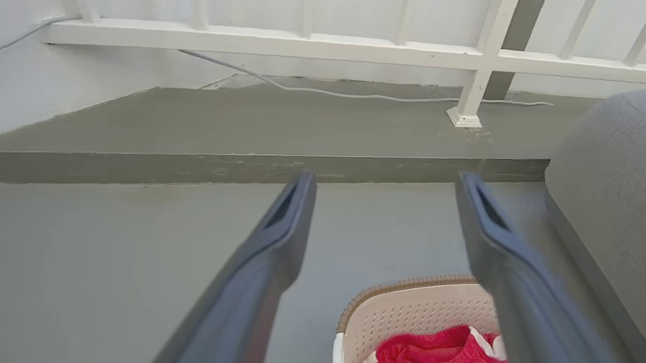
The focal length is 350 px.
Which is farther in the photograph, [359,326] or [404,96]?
[404,96]

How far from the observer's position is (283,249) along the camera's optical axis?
0.084 m

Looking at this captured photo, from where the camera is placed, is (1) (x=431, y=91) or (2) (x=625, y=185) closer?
(2) (x=625, y=185)

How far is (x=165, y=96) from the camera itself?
2.779ft

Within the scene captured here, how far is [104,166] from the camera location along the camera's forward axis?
0.712m

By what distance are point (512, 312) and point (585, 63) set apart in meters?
0.927

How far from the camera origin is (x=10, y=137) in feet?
2.330

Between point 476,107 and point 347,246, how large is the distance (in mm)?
472

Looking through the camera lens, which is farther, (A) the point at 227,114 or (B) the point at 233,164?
(A) the point at 227,114

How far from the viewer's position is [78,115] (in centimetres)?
77.5

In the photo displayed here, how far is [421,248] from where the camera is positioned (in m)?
0.650

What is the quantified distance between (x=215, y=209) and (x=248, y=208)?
0.060 metres

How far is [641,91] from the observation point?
491 millimetres

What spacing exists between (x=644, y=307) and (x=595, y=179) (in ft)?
0.647

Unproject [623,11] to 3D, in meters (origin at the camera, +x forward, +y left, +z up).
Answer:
(0.879, -0.880, 0.503)

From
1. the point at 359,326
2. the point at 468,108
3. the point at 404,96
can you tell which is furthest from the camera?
the point at 404,96

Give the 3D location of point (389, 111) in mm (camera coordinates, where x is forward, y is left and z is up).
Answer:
(857, -166, 174)

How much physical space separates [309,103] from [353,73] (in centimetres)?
21.2

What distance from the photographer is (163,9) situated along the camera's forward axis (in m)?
0.779

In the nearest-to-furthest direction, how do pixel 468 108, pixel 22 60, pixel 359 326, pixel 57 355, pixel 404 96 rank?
pixel 359 326 < pixel 57 355 < pixel 22 60 < pixel 468 108 < pixel 404 96

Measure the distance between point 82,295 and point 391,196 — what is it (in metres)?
0.551

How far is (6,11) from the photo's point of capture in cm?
60.7

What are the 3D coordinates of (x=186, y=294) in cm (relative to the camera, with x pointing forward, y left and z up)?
(58.0, 20.8, -17.4)
